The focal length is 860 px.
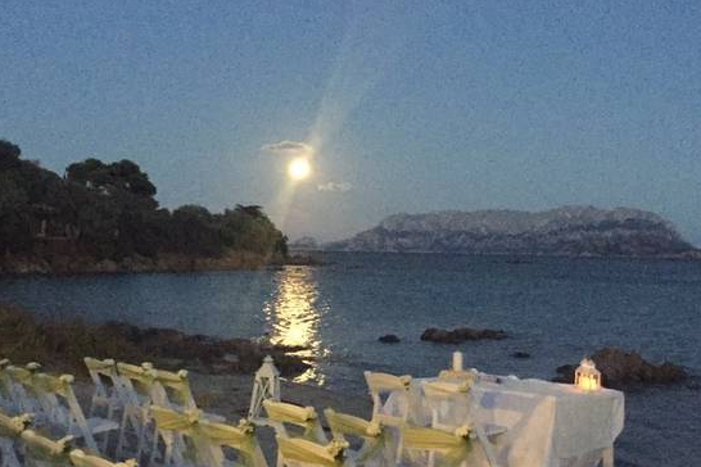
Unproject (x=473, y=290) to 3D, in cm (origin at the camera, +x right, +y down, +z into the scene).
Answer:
(1020, 479, 7166)

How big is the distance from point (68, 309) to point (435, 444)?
3778 cm

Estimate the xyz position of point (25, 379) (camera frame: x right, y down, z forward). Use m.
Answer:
(-2.59, 1.16, 6.79)

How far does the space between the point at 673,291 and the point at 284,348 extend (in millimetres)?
56363

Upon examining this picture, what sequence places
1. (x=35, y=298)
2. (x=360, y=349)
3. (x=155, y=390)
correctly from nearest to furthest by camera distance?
(x=155, y=390) < (x=360, y=349) < (x=35, y=298)

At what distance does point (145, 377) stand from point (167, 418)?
8.34ft

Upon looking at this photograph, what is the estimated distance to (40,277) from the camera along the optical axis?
69756mm

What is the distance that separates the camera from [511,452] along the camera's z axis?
755 cm

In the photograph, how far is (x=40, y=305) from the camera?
40370 mm

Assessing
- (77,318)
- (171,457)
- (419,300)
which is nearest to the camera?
(171,457)

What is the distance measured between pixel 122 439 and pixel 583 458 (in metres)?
4.57

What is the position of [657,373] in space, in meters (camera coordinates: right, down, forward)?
(7.53, 3.45, 21.07)

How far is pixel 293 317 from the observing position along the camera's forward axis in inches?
1653

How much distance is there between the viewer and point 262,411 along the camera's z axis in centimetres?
1113

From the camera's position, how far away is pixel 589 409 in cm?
775

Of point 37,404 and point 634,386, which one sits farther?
point 634,386

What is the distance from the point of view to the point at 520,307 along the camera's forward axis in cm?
5356

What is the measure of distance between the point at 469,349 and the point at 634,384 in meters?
10.1

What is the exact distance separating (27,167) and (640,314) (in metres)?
54.7

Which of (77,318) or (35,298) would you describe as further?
(35,298)

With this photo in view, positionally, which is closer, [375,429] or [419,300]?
[375,429]

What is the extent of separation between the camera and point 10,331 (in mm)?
14579

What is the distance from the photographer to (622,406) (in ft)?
26.9
